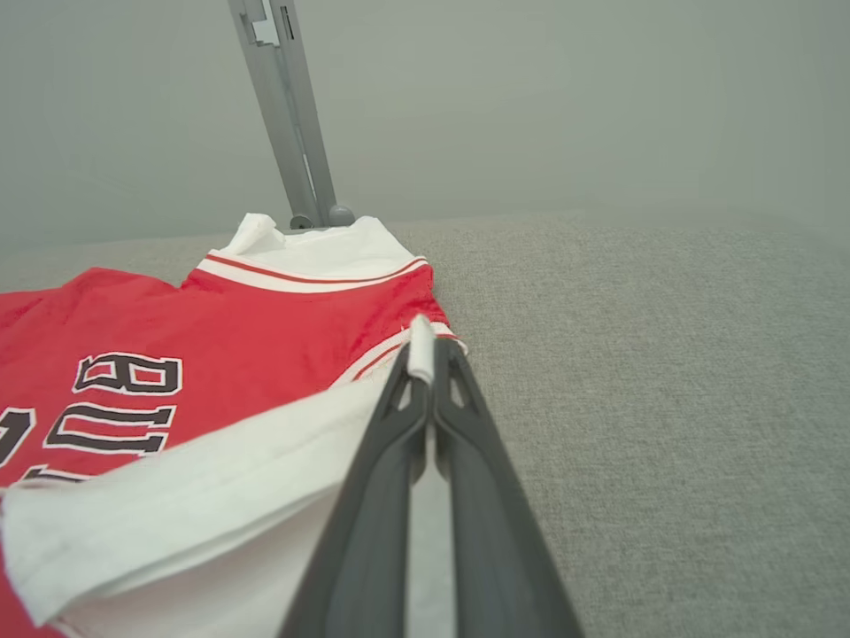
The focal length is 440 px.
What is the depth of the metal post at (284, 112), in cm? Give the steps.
Real size: about 7.0 cm
Edge pixels: (263, 119), (315, 104)
Size in the image = sqrt((315 - 263)^2 + (119 - 104)^2) = 54 px
Distance from the camera = focal length * real size / size in the image = 440 * 7.0 / 54 = 57.0 cm
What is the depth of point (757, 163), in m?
0.578
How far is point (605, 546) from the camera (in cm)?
15.4
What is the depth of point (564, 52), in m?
0.500
